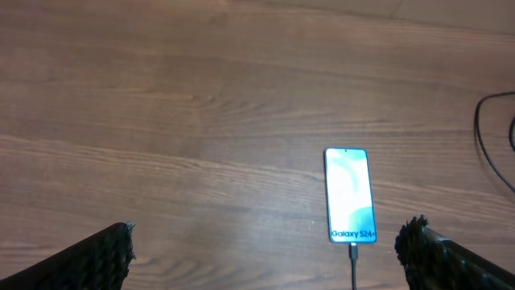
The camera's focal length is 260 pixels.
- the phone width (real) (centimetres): 7.8
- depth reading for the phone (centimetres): 45.4
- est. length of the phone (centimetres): 15.8
